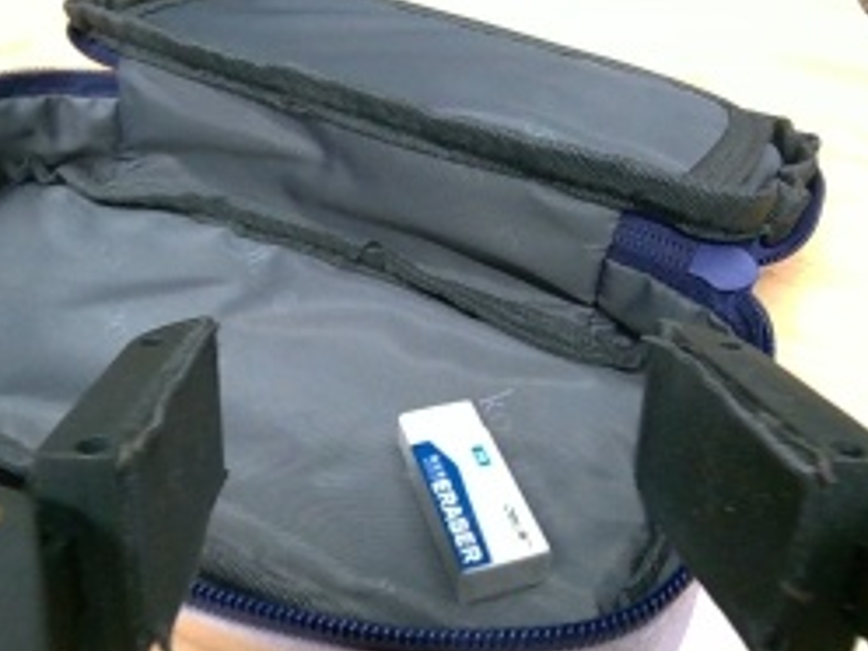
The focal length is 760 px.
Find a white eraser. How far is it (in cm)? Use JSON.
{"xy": [474, 498], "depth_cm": 16.2}
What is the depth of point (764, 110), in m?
0.247
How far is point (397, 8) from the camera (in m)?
0.250
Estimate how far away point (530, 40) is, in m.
0.242
